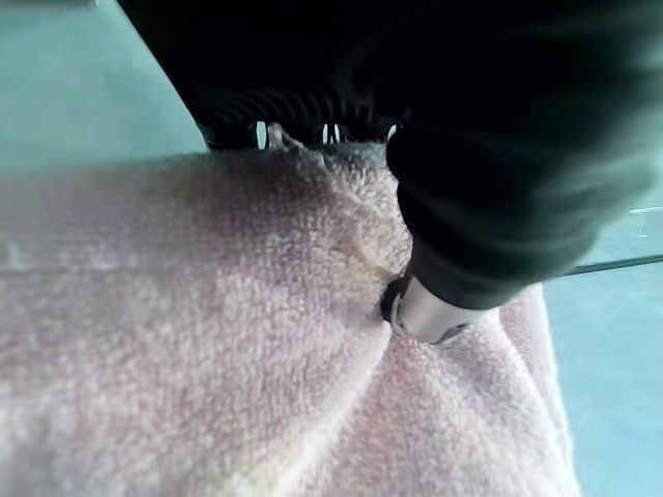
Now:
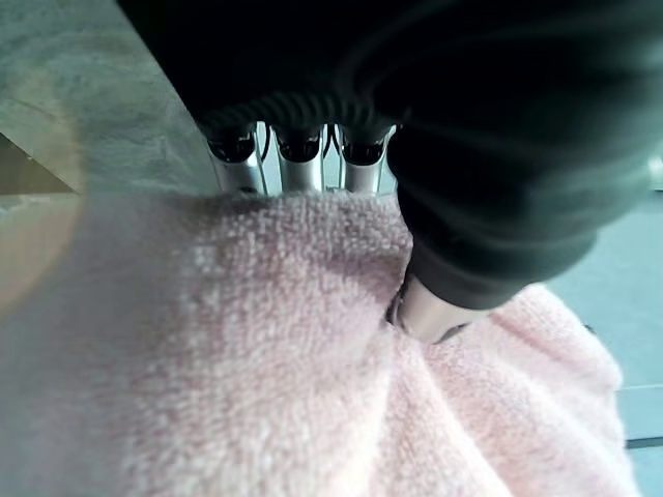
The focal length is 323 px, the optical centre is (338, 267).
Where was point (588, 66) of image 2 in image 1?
on the gripper
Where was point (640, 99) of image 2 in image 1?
on the gripper
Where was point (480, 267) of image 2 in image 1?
on the gripper
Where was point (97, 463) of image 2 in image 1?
out of view
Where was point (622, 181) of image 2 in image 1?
on the gripper
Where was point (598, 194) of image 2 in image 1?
on the gripper
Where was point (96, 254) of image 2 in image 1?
out of view
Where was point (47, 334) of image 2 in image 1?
out of view
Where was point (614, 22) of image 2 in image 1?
on the gripper
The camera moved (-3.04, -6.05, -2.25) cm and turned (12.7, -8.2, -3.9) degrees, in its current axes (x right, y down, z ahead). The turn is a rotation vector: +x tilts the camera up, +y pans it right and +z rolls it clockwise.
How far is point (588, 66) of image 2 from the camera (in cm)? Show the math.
In image 1: it moves with the camera, so can't triangulate
Depth: about 4.0 cm
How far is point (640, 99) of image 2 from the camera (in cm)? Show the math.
In image 1: it moves with the camera, so can't triangulate
Depth: about 4.0 cm
